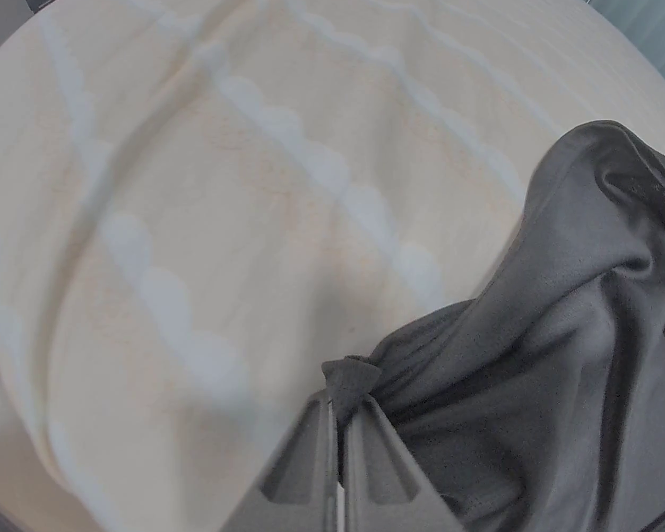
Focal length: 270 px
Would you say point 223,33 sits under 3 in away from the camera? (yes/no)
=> No.
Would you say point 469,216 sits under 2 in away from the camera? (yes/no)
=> No.
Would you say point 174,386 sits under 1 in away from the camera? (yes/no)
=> No.
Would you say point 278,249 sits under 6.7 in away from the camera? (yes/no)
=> Yes.
